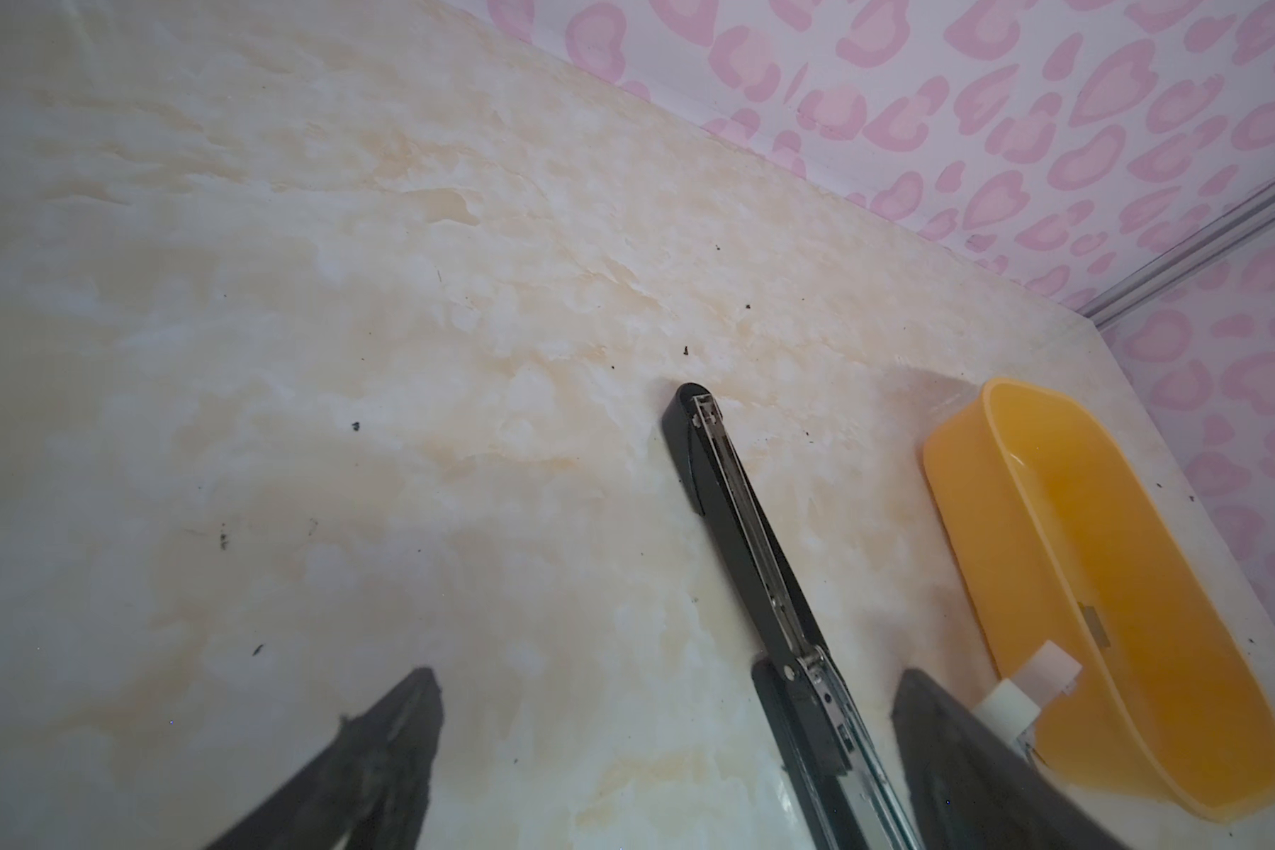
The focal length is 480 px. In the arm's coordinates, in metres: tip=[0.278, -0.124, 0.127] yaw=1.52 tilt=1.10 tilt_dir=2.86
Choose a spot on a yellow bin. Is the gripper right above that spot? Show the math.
Yellow bin: pixel (1028, 437)
Where the gripper would land: (527, 731)
Offset right in the image ≈ 0.384 m
Offset up in the image ≈ 0.202 m
Image right, in the arm's axes = (cos(yaw), sin(yaw)) = (cos(1.52), sin(1.52)) = (0.051, 0.999)
Image up, in the arm's axes = (-sin(yaw), cos(yaw)) = (-0.999, 0.051)
Move = offset right · image right + offset up · image up = 0.384 · (0.051, 0.999) + 0.202 · (-0.999, 0.051) = (-0.182, 0.394) m
Goal = tip + move = (0.278, -0.124) + (-0.182, 0.394) = (0.096, 0.270) m
Distance to move = √((-0.182)² + 0.394²) = 0.434 m
Lined up (within 0.02 m)? 0.434 ≥ 0.02, so no
